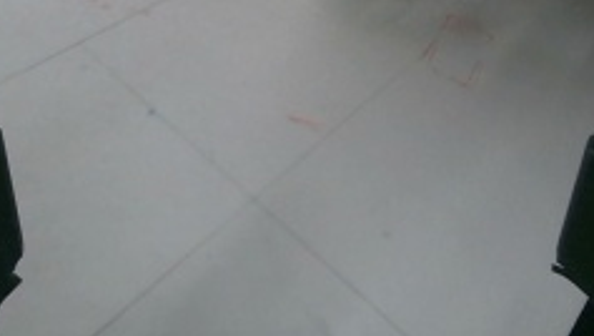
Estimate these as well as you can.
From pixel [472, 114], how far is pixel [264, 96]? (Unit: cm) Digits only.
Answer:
9.1
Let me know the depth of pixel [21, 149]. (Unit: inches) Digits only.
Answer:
6.8
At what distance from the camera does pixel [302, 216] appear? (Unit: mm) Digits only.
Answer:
188
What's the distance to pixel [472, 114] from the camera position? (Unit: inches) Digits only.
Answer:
9.5
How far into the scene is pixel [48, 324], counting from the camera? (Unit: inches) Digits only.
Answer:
5.7
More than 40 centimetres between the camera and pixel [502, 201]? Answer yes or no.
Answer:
No.
